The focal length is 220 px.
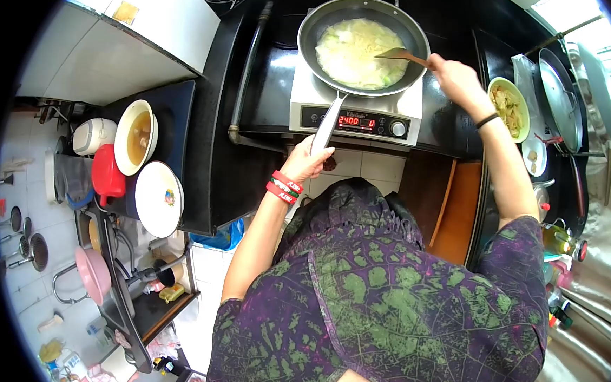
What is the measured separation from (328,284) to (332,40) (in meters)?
0.594

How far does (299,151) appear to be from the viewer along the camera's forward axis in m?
0.385

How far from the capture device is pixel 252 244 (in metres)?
0.353

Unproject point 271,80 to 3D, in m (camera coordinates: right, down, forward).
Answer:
(-0.121, -0.370, 0.652)

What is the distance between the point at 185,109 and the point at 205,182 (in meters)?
0.218

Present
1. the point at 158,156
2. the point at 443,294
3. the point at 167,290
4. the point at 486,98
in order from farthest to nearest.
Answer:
the point at 167,290, the point at 158,156, the point at 486,98, the point at 443,294

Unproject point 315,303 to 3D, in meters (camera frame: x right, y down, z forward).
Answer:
(0.007, 0.106, 0.186)

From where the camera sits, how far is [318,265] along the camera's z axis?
0.225m

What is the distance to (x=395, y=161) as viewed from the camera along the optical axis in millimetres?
1236

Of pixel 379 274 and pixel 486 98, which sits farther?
pixel 486 98

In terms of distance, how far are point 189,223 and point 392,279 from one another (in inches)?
22.75

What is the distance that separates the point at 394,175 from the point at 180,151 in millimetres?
1170

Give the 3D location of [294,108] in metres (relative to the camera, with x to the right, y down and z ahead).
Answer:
(-0.032, -0.217, 0.542)

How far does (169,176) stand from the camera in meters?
0.530

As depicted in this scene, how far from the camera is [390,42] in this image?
0.471m

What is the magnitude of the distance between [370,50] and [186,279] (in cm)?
187.4

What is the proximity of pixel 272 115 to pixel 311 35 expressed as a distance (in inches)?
11.34

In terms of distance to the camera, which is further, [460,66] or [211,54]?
[211,54]

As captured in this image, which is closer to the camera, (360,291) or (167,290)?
(360,291)

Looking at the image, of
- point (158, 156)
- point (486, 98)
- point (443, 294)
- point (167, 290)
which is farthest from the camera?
point (167, 290)

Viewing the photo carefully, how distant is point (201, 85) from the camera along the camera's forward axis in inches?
20.85

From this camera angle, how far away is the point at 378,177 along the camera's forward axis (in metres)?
1.293

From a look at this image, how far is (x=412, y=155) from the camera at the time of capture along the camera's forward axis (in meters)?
1.121
